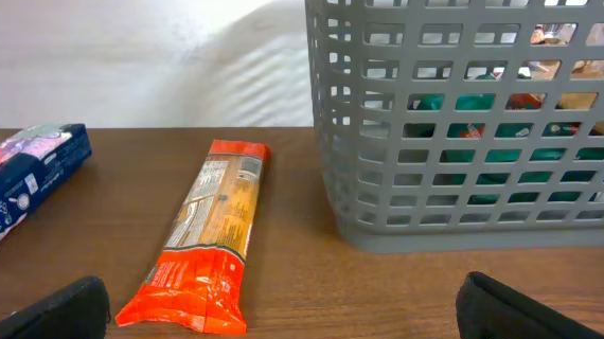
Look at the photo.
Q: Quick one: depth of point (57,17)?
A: Point (57,17) sits about 0.521 meters away.
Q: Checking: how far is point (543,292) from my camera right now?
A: 0.309 meters from the camera.
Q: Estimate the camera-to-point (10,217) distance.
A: I'd estimate 0.347 meters.
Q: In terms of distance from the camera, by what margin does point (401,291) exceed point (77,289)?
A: 0.227 meters farther.
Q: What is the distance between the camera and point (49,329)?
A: Around 0.069 meters.
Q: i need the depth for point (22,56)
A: Maybe 0.549 meters.
